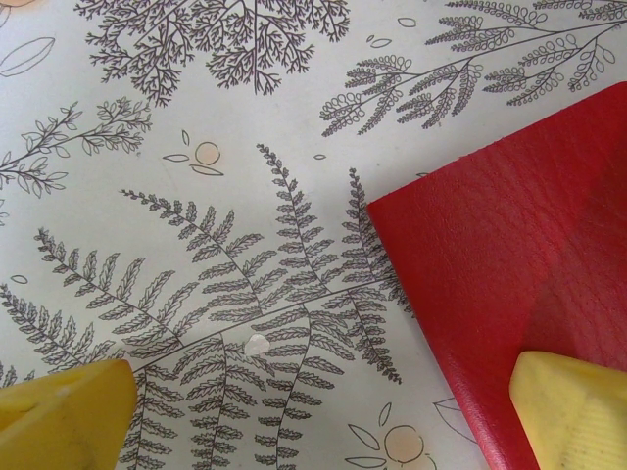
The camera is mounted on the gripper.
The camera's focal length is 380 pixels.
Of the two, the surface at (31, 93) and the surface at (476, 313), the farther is the surface at (31, 93).
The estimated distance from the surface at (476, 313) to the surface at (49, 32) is 15 cm.
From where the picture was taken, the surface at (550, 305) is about 9 cm away.
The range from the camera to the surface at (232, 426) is 11 cm.
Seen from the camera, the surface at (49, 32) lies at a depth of 12 cm.
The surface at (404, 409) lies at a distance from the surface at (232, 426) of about 5 cm.
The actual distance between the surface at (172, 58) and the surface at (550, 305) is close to 13 cm.
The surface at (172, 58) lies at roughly 12 cm from the camera.
